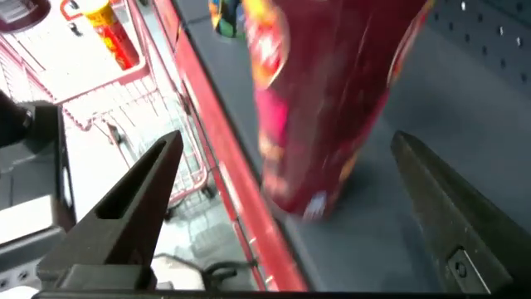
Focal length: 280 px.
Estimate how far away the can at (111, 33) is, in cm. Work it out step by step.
Physical size ≈ 6.3 cm
Opposite edges: (101, 39), (123, 27)
Size in pixels = √((123 − 101)² + (39 − 27)²) = 25 px
Depth = focal length × physical size ÷ size in pixels = 280 × 6.3 ÷ 25 = 70.6 cm
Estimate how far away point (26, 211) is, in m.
0.40
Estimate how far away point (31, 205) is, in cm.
40.7
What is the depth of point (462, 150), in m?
0.26
